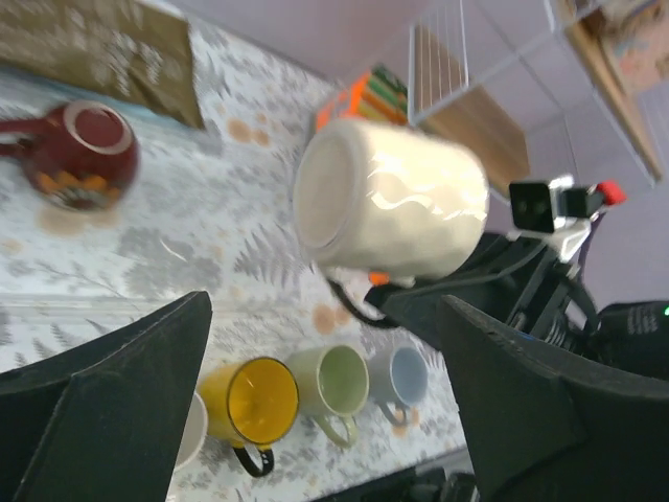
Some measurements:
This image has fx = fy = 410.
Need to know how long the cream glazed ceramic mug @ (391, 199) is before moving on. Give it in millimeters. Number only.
113
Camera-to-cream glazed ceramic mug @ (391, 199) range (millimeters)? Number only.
200
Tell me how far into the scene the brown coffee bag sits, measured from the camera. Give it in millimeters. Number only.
460
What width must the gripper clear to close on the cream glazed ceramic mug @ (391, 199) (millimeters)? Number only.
78
